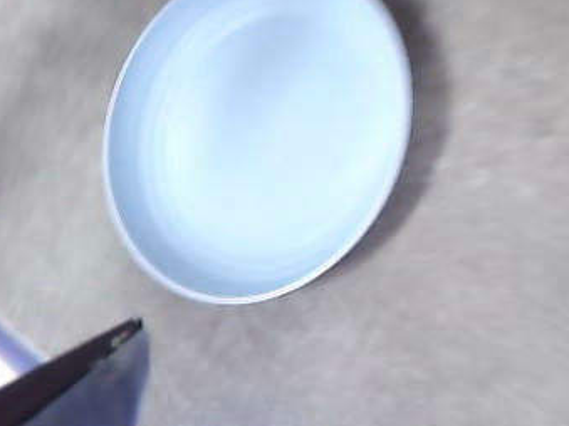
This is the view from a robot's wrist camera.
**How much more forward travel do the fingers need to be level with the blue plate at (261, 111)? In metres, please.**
It's 0.316m.

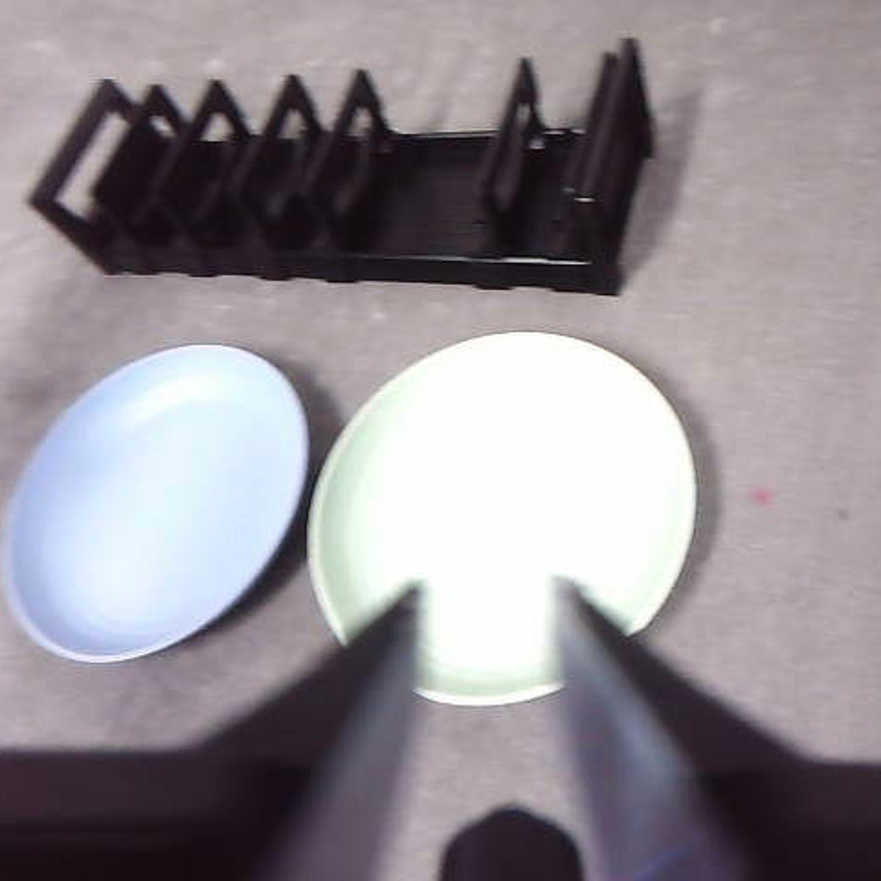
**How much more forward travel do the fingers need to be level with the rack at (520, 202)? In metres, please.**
It's 0.424m.

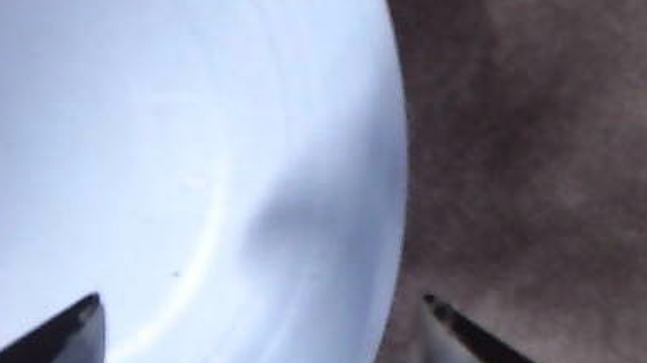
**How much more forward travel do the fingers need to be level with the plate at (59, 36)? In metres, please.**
It's 0.055m.

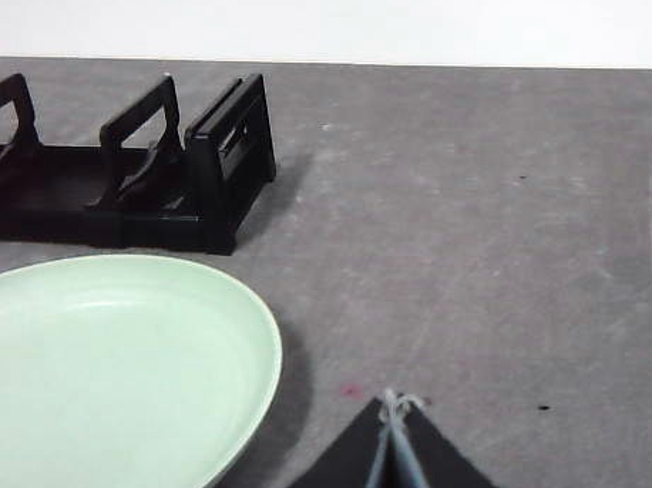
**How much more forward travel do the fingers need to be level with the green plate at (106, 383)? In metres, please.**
It's 0.156m.

